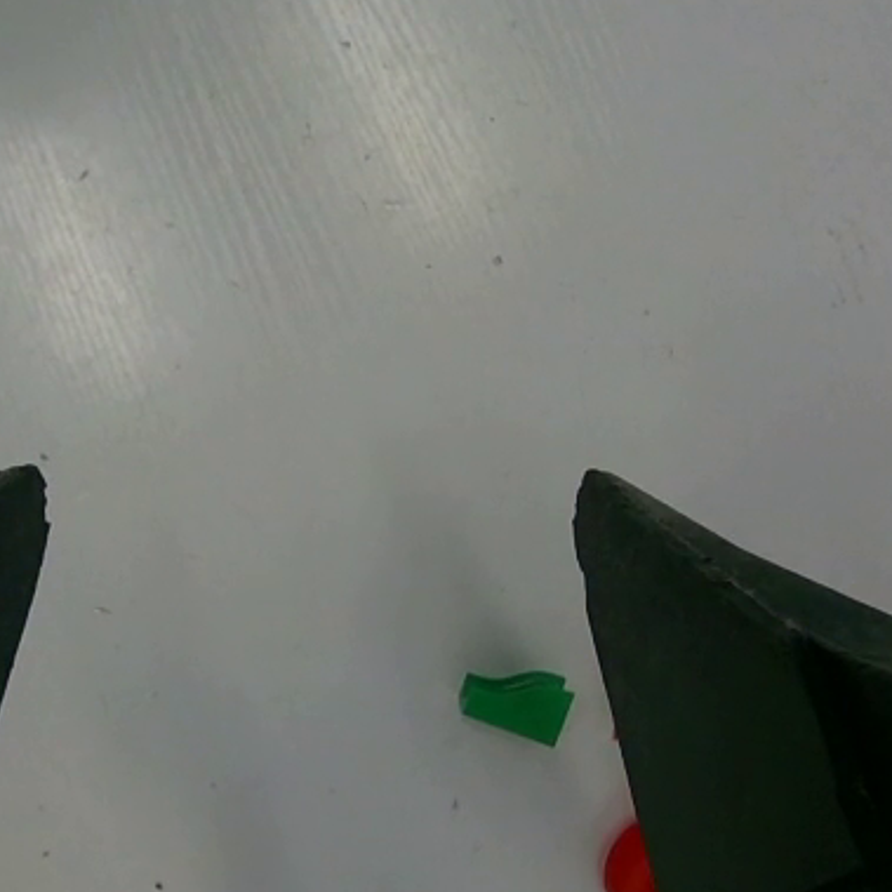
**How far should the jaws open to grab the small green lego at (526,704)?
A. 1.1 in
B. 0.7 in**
B

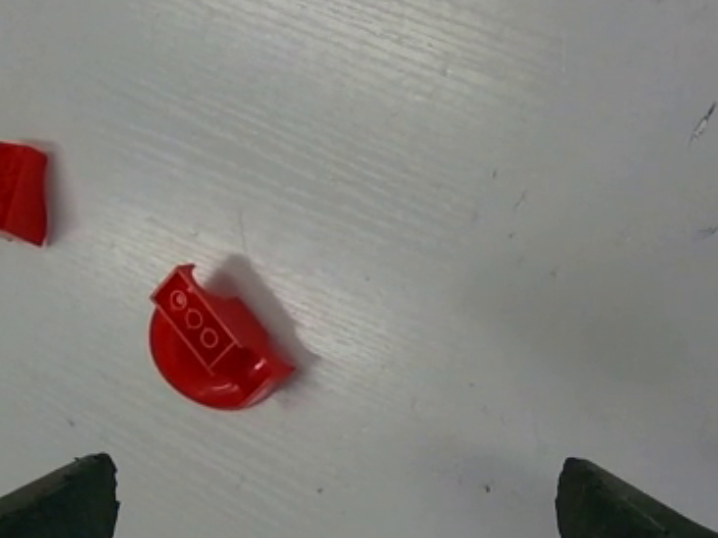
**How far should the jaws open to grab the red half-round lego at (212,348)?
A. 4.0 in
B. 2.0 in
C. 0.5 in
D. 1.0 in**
B

